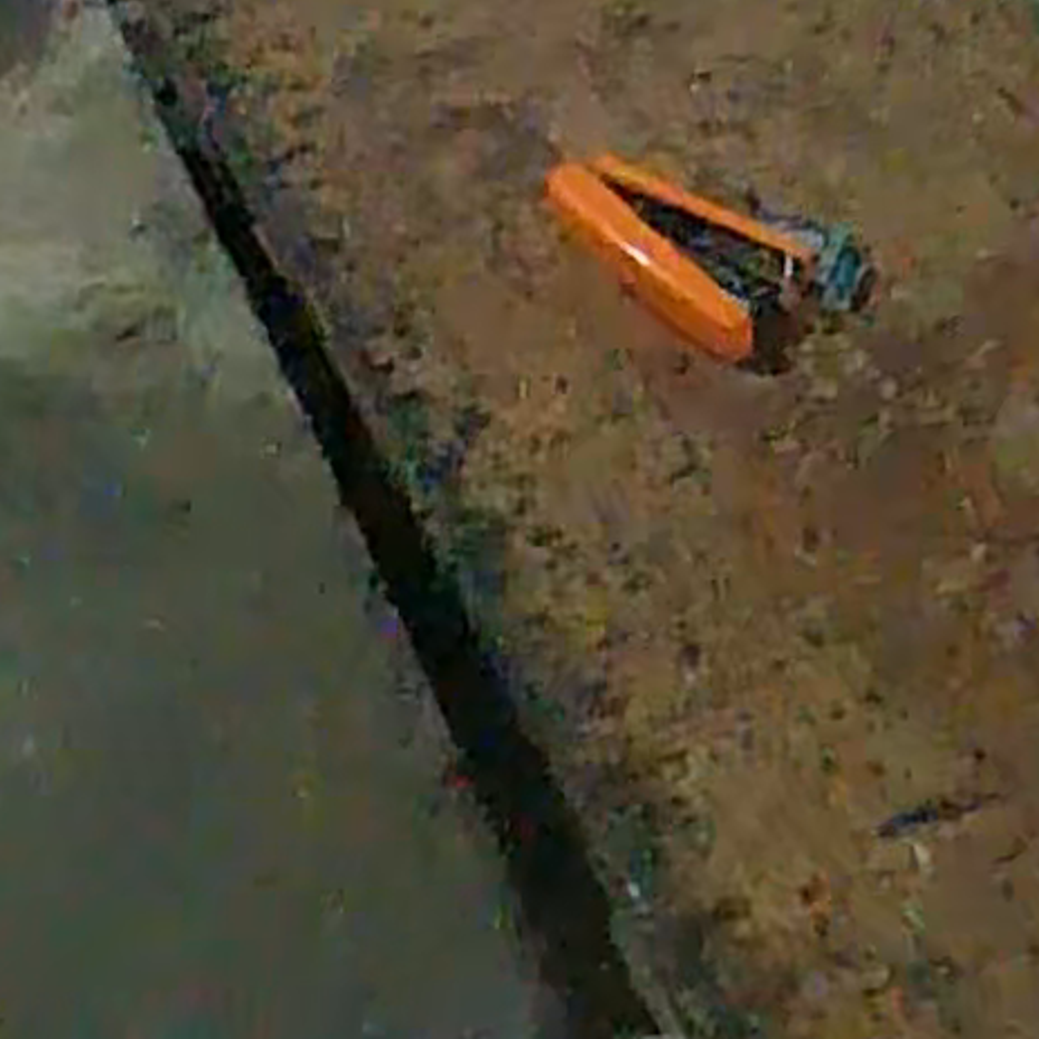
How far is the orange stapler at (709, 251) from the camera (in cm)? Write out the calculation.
Opposite edges: (543, 190), (870, 296)
Physical span ~ 11.8 cm
Span in the image = sqrt((870 - 543)**2 + (296 - 190)**2) = 344 px
Focal length ~ 1650 px
Distance from the camera = focal length * physical span / span in the image = 1650 * 11.8 / 344 = 56.6 cm
